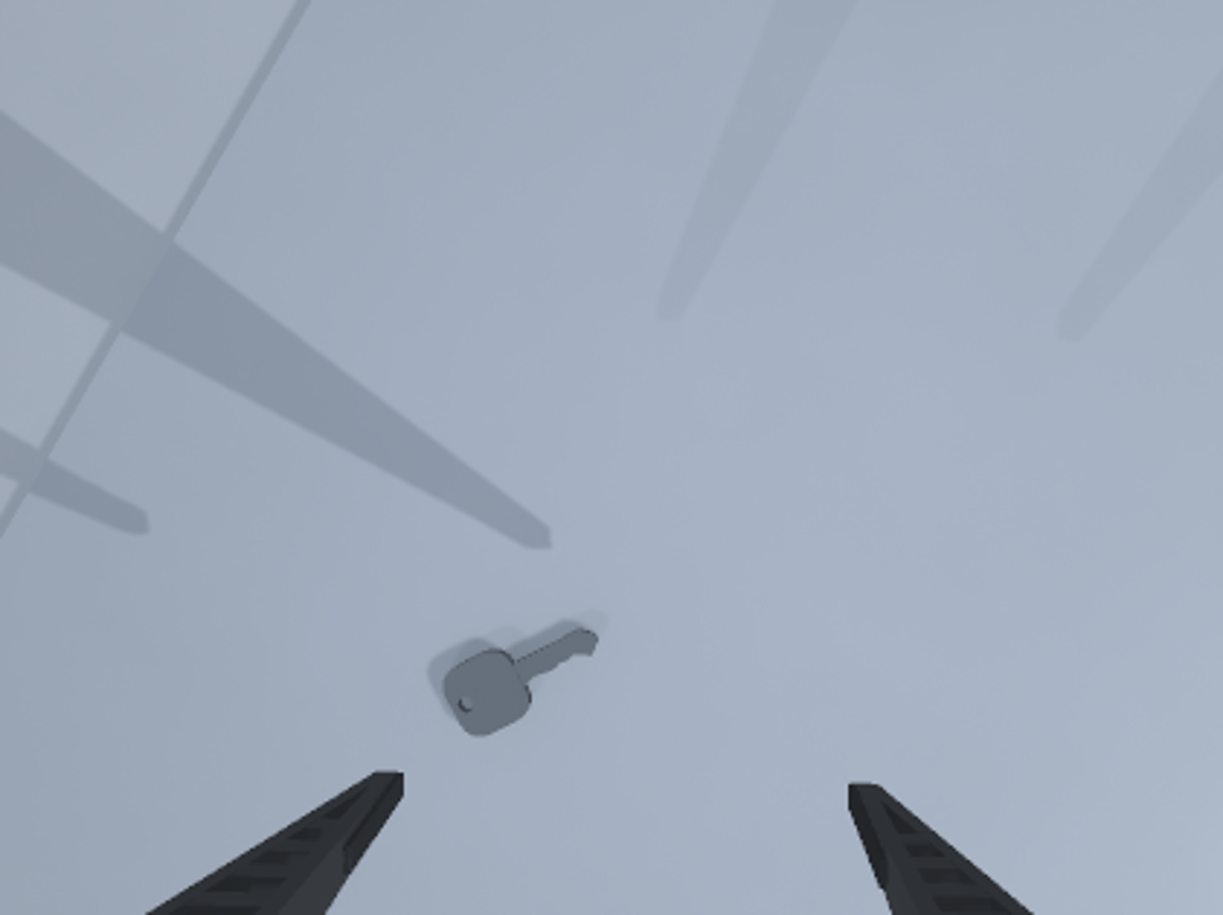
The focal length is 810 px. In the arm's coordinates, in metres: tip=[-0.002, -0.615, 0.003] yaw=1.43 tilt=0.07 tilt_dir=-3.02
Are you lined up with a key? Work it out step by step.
Key: pixel (506, 681)
Going straight down, the gripper lands at: (642, 708)
Gap right in the picture ≈ -0.033 m
Gap up in the picture ≈ 0.006 m
Picture right, in the arm's axes = (cos(yaw), sin(yaw)) = (cos(1.43), sin(1.43)) = (0.140, 0.990)
Picture up, in the arm's axes = (-sin(yaw), cos(yaw)) = (-0.990, 0.140)
Move = gap right × picture right + gap up × picture up = -0.033 × (0.140, 0.990) + 0.006 × (-0.990, 0.140) = (-0.011, -0.032) m
Goal = tip + move = (-0.002, -0.615) + (-0.011, -0.032) = (-0.013, -0.647) m
Length of the move = √((-0.011)² + (-0.032)²) = 0.034 m
Lined up (within 0.02 m)? 0.034 ≥ 0.02, so no
